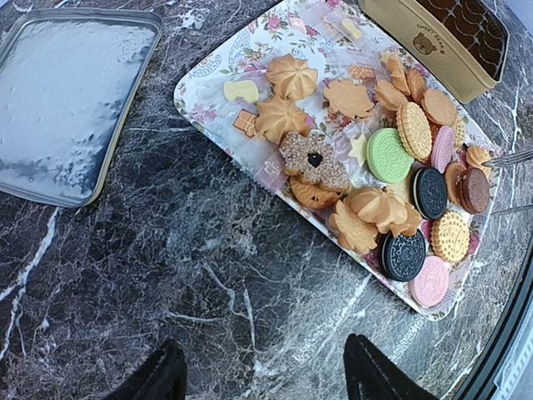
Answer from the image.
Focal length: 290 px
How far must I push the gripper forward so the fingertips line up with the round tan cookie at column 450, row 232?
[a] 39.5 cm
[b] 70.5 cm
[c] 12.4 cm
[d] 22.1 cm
c
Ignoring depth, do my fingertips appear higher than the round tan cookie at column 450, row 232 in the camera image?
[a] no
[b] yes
a
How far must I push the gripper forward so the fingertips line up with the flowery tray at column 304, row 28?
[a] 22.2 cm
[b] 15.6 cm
a
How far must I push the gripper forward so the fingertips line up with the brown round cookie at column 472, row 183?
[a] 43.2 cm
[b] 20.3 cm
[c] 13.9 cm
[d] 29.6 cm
c
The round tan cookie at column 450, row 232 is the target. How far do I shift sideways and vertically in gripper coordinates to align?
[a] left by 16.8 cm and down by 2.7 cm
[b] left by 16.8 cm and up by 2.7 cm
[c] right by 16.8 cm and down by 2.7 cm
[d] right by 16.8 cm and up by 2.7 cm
c
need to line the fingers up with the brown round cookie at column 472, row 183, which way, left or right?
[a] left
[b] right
b
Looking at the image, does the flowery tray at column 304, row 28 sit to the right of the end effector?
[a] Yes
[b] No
a
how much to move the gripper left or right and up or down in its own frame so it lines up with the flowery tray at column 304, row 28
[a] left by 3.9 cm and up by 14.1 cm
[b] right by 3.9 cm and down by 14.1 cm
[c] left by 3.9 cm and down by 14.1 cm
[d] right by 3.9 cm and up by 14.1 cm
d
